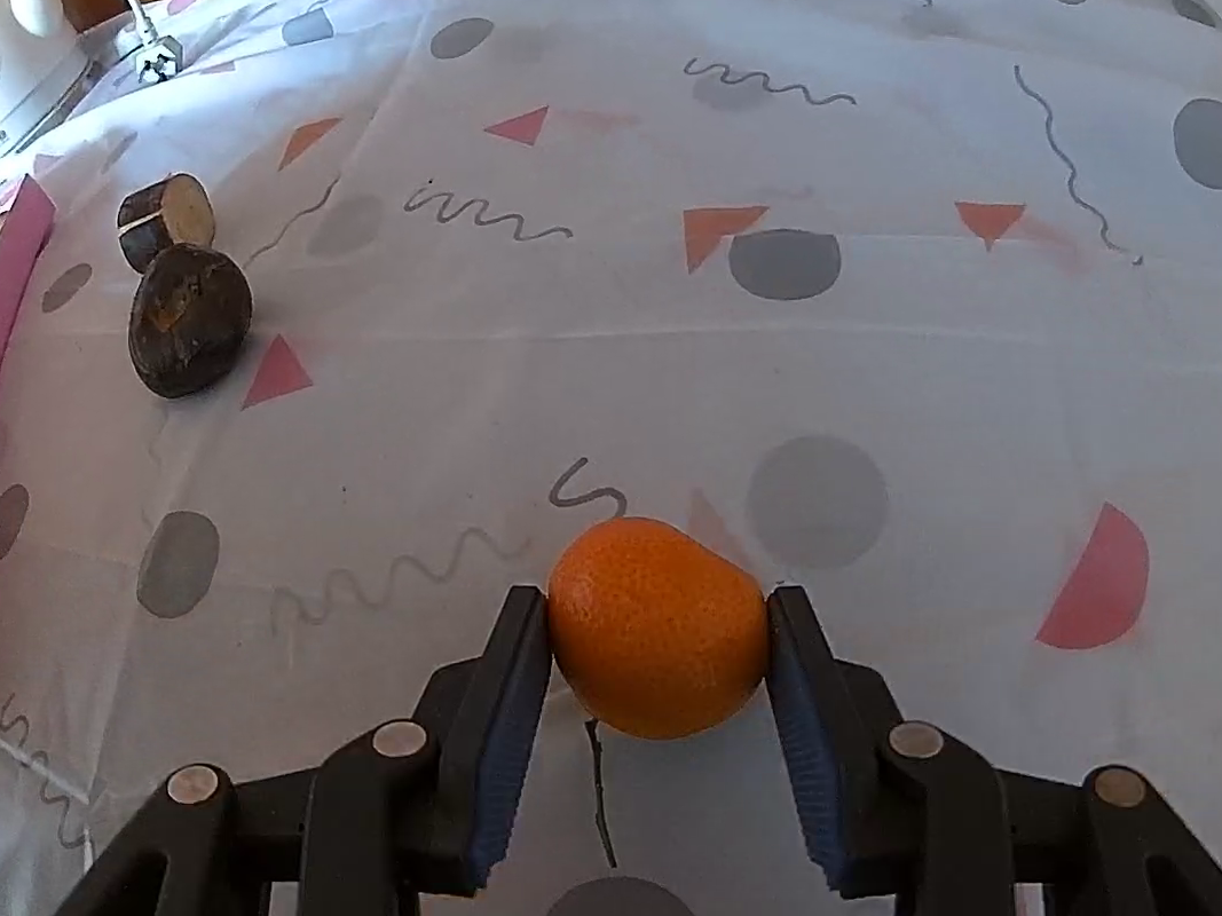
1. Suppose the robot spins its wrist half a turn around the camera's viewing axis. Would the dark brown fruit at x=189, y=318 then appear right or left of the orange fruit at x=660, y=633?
Right
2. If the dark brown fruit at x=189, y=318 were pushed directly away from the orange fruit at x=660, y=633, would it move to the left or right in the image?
Left
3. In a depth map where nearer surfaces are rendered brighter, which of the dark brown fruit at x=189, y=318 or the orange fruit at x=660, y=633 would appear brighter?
The orange fruit
